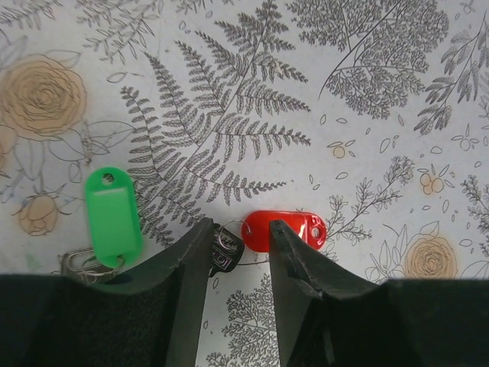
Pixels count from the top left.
> Asked which side of the red tag at (306,225) the green key at (109,190) is on, which answer would be the truth, left or right?
Left.
> If the green key at (109,190) were spun around to face directly toward the red tag at (306,225), which side of the picture would it be facing, left or right?
Right.
